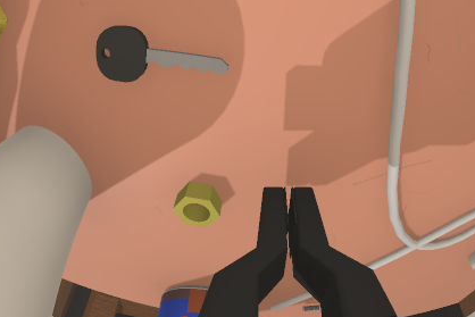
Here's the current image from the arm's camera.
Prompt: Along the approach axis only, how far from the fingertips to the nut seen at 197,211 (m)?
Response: roughly 0.011 m

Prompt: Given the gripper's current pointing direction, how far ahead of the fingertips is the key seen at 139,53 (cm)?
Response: roughly 1.1 cm

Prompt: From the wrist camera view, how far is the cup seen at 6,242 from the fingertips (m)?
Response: roughly 0.109 m

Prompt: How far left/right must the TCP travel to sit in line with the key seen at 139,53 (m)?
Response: left by 0.054 m

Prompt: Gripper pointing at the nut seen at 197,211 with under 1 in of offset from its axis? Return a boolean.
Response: false

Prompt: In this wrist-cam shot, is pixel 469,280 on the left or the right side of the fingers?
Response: right

